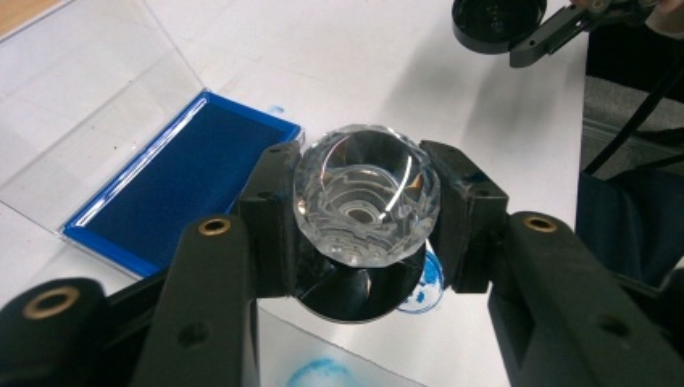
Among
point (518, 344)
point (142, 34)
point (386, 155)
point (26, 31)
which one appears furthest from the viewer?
point (142, 34)

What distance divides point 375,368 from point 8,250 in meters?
0.223

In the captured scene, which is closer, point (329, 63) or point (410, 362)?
point (410, 362)

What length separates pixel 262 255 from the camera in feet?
0.269

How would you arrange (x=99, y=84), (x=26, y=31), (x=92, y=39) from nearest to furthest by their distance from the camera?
1. (x=26, y=31)
2. (x=92, y=39)
3. (x=99, y=84)

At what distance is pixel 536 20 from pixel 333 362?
0.228 meters

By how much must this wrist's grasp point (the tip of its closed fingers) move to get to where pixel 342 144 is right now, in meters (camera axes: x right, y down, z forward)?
(-0.005, -0.008, -0.015)

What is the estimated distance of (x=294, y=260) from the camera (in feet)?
0.295

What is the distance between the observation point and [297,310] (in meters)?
0.193

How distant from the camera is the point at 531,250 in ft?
0.222

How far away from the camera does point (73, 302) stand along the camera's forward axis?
57mm

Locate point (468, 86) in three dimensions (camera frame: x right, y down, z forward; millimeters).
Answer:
(108, -92, 299)

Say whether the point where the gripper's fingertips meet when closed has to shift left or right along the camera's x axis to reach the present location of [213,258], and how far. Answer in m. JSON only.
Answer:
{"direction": "left", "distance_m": 0.029}

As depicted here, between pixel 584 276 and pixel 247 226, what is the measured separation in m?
0.066

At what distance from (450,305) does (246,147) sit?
162mm

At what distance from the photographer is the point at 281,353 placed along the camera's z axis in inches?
7.13

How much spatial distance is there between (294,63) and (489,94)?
0.170 metres

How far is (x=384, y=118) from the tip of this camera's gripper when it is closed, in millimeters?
178

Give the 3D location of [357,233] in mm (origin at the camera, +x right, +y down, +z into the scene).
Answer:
(4, 10, 87)

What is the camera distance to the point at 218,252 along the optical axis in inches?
2.68

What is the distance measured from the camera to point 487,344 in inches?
7.36

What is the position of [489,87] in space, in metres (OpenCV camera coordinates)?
(0.126, -0.091, 0.299)

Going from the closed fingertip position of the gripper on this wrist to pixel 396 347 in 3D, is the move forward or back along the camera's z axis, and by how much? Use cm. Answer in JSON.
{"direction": "forward", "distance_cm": 7.7}

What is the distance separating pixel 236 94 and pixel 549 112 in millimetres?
257

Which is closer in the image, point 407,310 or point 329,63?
point 407,310

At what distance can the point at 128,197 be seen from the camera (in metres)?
0.211
